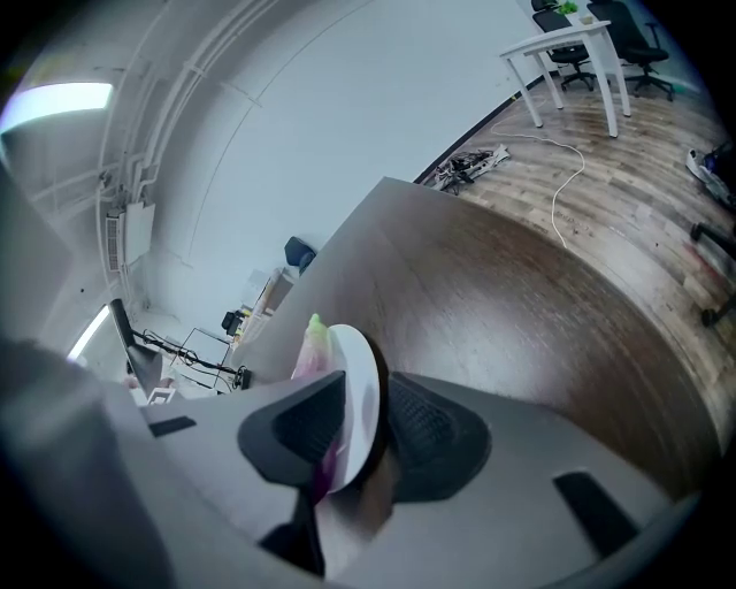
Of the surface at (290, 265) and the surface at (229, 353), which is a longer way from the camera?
surface at (229, 353)
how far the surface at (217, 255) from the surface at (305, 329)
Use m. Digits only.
3.00
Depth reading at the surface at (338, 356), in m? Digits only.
0.14
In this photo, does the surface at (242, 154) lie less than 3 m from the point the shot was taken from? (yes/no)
yes
